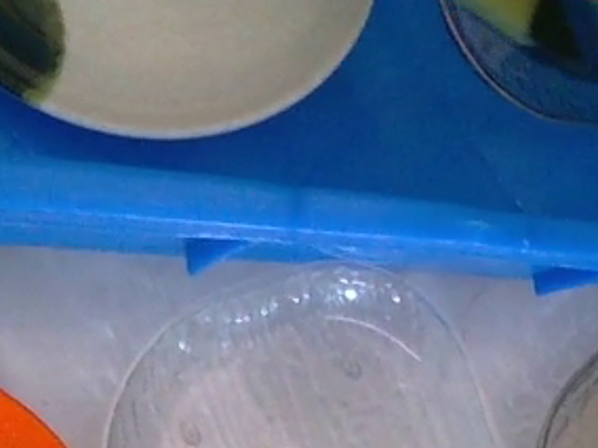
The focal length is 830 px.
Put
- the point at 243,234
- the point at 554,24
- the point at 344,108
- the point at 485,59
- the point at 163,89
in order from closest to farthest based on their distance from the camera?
the point at 243,234 < the point at 554,24 < the point at 163,89 < the point at 344,108 < the point at 485,59

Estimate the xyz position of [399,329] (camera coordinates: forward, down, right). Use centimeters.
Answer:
(31.7, 4.1, 3.9)

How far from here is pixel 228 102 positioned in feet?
0.939

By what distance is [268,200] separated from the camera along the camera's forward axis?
0.648ft

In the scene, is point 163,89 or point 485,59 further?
point 485,59

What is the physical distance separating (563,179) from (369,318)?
121 millimetres

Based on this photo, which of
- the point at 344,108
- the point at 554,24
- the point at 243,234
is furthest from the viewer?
the point at 344,108

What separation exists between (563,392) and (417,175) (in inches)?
4.35

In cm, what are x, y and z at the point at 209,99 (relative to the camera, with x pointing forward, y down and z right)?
(28.4, -4.0, -2.9)

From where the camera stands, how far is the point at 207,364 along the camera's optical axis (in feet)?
0.925

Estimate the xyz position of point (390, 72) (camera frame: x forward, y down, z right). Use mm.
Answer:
(339, -60, 38)

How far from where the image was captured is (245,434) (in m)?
0.282

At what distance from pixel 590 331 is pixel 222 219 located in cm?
23.2

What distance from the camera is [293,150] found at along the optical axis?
1.022 feet

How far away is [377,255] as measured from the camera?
1.006ft

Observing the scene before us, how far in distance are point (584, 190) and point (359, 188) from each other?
0.119 meters

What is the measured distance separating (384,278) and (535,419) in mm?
93

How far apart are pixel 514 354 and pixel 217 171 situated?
0.479 ft

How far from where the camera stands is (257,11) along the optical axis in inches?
11.97

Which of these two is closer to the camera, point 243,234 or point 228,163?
point 243,234

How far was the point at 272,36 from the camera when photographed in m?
0.303

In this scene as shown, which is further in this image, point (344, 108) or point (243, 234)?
point (344, 108)

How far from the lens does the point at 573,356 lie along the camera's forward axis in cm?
35.5
